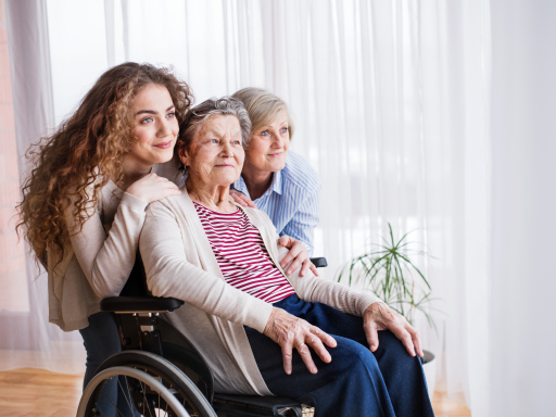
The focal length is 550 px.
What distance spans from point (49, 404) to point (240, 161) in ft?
6.31

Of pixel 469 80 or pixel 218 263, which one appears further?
pixel 469 80

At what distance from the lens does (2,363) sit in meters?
3.38

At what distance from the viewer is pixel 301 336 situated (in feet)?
4.66

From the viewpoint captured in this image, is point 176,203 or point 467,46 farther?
point 467,46

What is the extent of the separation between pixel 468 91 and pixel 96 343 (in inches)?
77.4

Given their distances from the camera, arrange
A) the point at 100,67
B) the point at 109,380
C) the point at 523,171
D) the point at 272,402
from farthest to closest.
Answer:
the point at 100,67
the point at 523,171
the point at 109,380
the point at 272,402

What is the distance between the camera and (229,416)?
143 centimetres

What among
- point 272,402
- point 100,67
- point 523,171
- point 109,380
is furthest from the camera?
point 100,67

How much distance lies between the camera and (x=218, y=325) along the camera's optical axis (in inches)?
58.6

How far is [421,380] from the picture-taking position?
57.6 inches

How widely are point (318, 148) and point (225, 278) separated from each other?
1361 mm

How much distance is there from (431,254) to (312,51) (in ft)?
3.88

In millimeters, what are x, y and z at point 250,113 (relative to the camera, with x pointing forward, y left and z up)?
(1874, 95, 327)

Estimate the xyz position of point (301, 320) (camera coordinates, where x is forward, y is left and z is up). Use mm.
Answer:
(1452, -62, -299)

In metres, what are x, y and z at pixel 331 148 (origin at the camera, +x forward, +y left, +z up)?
(2.79, -0.27, 0.31)

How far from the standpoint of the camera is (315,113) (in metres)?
2.80

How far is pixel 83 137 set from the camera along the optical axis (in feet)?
5.18

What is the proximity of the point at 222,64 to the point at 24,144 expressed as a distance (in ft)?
4.33

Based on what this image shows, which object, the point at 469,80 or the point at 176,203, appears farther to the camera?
the point at 469,80

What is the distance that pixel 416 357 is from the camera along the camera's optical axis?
1.49 meters

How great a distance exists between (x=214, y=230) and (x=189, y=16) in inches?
67.4

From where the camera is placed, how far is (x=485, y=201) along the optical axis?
258cm
